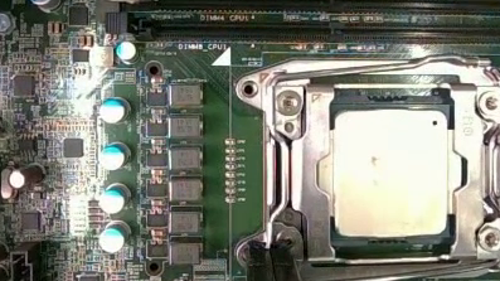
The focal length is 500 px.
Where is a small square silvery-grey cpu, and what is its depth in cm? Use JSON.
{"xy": [389, 172], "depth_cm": 16.7}
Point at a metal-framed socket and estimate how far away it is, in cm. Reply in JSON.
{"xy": [278, 166], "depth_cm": 16.9}
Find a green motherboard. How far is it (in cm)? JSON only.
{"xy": [72, 103], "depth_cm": 16.9}
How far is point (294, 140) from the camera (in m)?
0.168
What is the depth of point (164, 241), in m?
0.170
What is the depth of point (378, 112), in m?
0.167
